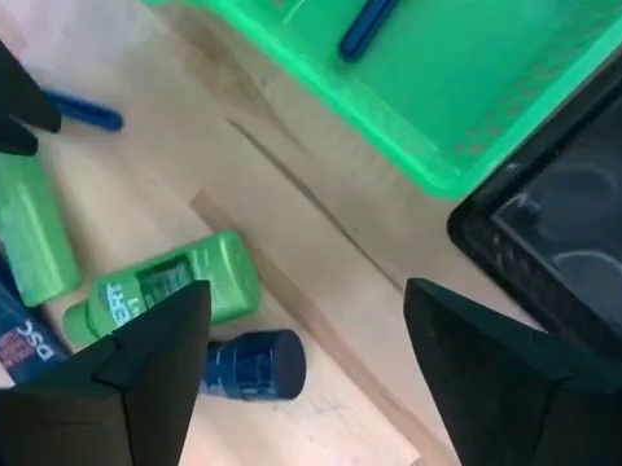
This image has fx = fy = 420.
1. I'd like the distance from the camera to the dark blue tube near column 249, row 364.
About 16.5 cm
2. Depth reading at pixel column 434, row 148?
About 16.9 cm
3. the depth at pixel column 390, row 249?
About 18.2 cm
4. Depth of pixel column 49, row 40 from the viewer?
About 20.9 cm
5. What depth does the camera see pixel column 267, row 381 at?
About 16.2 cm
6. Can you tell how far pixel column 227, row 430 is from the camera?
About 20.9 cm
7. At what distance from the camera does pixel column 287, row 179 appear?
About 18.9 cm
